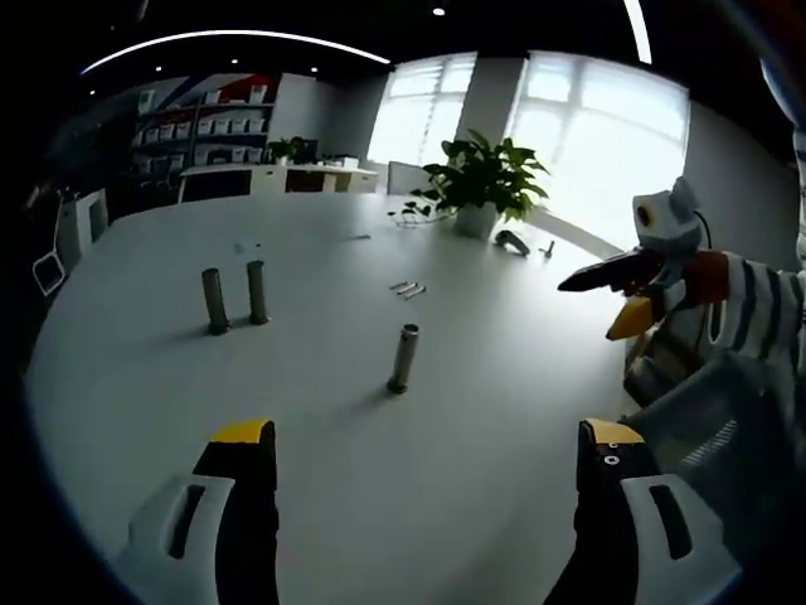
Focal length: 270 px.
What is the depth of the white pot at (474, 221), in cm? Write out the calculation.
Physical size ≈ 13.1 cm
Edges: (457, 214), (495, 224)
Size in pixels = √((495 − 457)² + (224 − 214)²) = 39 px
Distance from the camera = focal length × physical size ÷ size in pixels = 270 × 13.1 ÷ 39 = 90.7 cm
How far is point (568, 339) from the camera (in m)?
0.386
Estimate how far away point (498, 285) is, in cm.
51.1
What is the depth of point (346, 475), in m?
0.147
